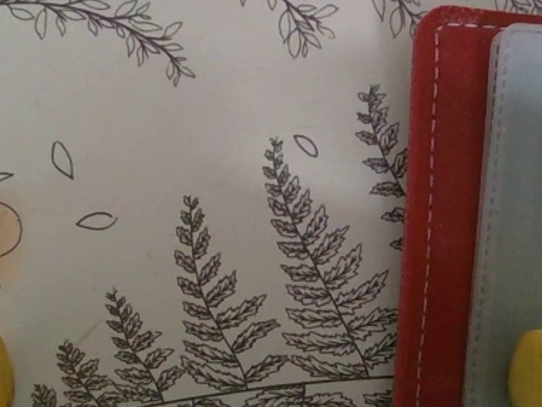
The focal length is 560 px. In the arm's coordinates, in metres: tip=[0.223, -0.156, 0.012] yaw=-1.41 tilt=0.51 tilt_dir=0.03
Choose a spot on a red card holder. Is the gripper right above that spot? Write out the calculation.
Red card holder: at (450, 66)
Spot straight below the gripper: (282, 348)
Error right in the picture ≈ 0.028 m
Error up in the picture ≈ 0.048 m
Picture right, in the arm's axes = (cos(yaw), sin(yaw)) = (cos(-1.41), sin(-1.41)) = (0.160, -0.987)
Picture up, in the arm's axes = (-sin(yaw), cos(yaw)) = (0.987, 0.160)
Move = error right * picture right + error up * picture up = 0.028 * (0.160, -0.987) + 0.048 * (0.987, 0.160) = (0.052, -0.020) m
Target = tip + move = (0.223, -0.156) + (0.052, -0.020) = (0.275, -0.176) m
Length of the move = sqrt(0.052^2 + (-0.020)^2) = 0.056 m
Lined up (within 0.02 m)? 0.056 >= 0.02, so no
